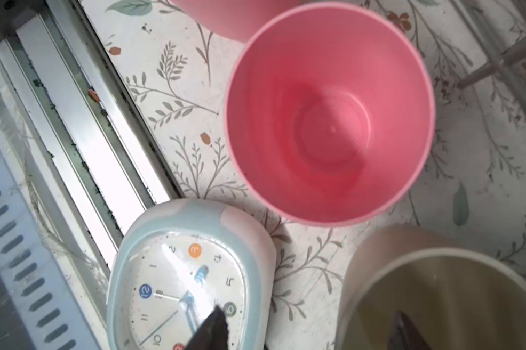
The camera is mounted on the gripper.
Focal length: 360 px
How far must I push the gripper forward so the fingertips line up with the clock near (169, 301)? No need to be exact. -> 8 centimeters
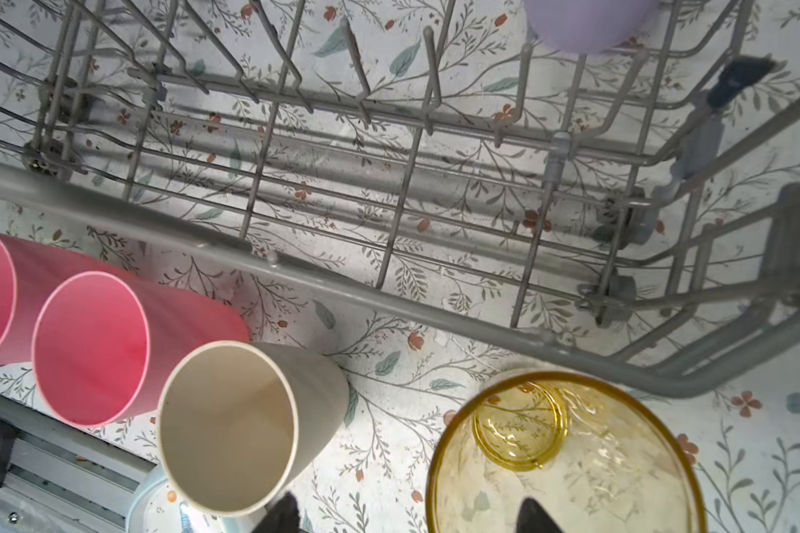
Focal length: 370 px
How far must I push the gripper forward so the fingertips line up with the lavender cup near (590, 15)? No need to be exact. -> 17 centimeters
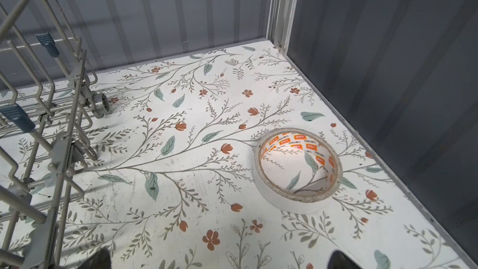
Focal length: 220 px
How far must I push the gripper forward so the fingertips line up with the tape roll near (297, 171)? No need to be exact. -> 15 centimeters
